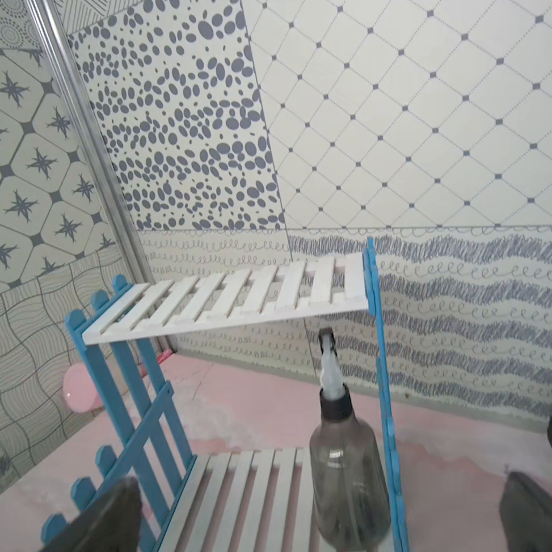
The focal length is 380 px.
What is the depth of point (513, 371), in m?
0.531
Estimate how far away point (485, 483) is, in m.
0.462
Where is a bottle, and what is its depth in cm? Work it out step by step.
Location: (349, 477)
Opposite edges: (341, 371), (355, 550)
Span in the image = √((355 - 341)² + (550 - 371)²) = 180 px
Actual span ≈ 18.6 cm
Depth = focal length × actual span / span in the image = 380 × 18.6 / 180 = 39.3 cm
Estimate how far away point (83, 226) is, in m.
0.737
